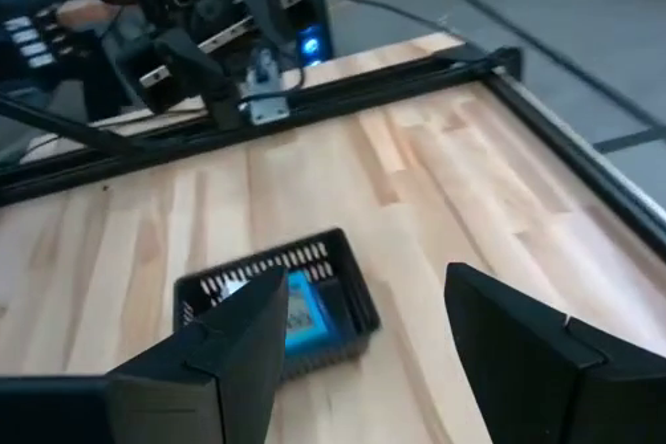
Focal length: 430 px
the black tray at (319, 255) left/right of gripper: left
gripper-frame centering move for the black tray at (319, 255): 3 centimetres to the left / 12 centimetres down
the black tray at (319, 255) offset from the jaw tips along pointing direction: 26 centimetres
